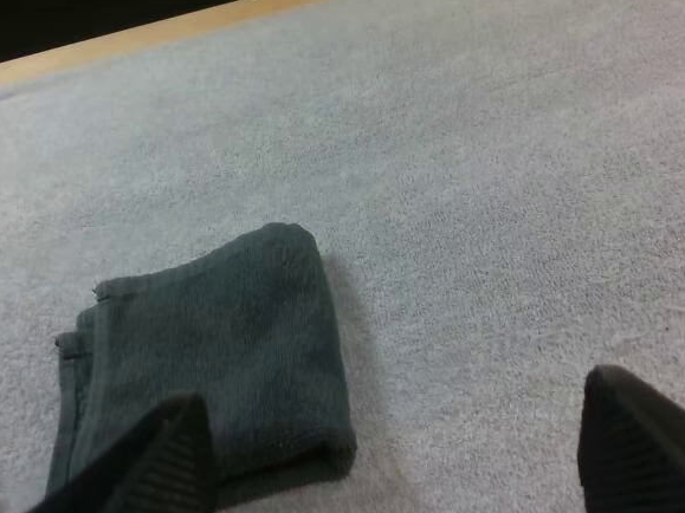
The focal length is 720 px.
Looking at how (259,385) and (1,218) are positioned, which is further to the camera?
(1,218)

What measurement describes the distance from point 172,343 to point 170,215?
0.560ft

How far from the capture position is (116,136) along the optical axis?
651 mm

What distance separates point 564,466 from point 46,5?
88.1 centimetres

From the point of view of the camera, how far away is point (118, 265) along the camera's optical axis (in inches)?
20.85

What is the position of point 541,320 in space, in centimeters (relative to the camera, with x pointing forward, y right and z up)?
(41.0, 11.3, -3.7)

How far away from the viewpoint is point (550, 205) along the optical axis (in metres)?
0.472

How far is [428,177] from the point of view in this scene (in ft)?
1.701

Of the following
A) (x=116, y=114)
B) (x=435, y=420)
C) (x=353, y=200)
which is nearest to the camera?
(x=435, y=420)

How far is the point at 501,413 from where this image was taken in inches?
14.75

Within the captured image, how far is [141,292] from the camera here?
448 mm

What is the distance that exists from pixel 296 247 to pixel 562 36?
32.0 centimetres

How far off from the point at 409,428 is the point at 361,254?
0.454ft

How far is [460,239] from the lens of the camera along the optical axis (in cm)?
46.9

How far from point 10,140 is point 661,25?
0.584 m

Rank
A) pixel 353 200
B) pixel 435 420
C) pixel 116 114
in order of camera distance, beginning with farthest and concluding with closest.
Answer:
1. pixel 116 114
2. pixel 353 200
3. pixel 435 420

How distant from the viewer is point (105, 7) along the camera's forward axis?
0.937 m

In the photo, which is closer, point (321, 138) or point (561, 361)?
point (561, 361)

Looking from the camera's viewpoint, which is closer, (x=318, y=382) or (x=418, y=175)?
(x=318, y=382)

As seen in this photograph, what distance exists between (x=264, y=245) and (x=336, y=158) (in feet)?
0.469

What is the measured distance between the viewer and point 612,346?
38.7 centimetres

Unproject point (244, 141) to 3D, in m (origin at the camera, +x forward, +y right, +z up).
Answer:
(0.603, -0.082, 0.096)

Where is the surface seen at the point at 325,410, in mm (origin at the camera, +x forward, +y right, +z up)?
(368, -8, -79)
